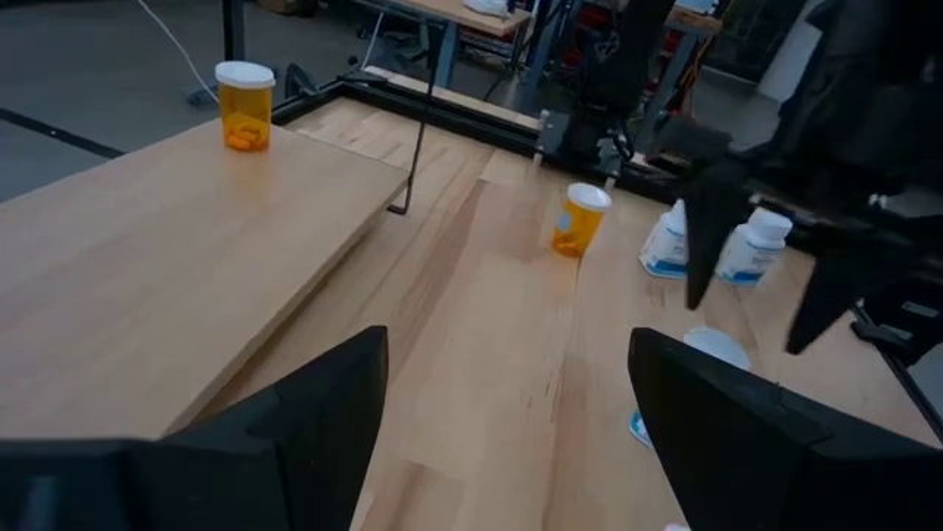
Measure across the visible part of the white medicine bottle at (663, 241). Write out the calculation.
True size ≈ 6.7 cm
Opposite edges: (663, 214), (663, 276)
Size in pixels = 276 - 214 = 62 px
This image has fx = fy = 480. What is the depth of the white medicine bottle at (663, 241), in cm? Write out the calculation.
Depth = focal length · true size / size in pixels = 480 · 6.7 / 62 = 51.9 cm
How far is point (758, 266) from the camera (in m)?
0.525
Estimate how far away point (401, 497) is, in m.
0.263
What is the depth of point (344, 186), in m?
0.419
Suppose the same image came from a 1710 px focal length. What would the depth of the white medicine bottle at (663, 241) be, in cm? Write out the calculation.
Depth = focal length · true size / size in pixels = 1710 · 6.7 / 62 = 184.8 cm
